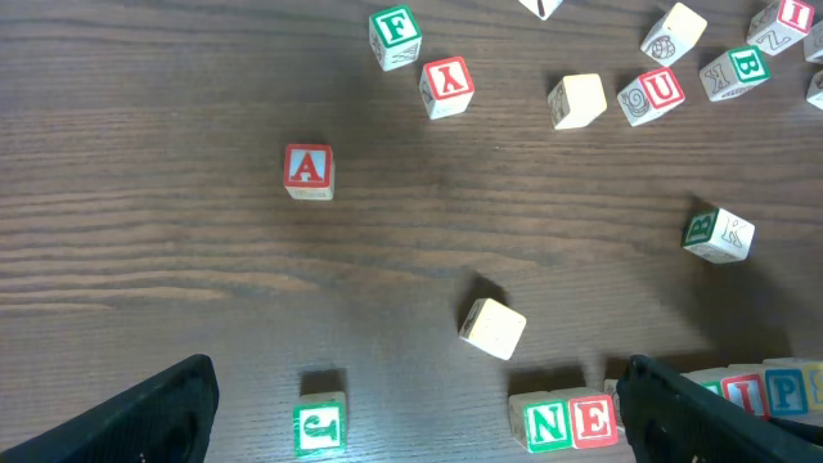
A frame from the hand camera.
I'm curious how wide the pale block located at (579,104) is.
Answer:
4.0 cm.
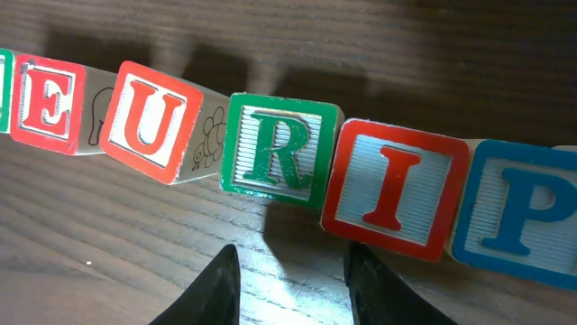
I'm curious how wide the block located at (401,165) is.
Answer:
3.0 cm.
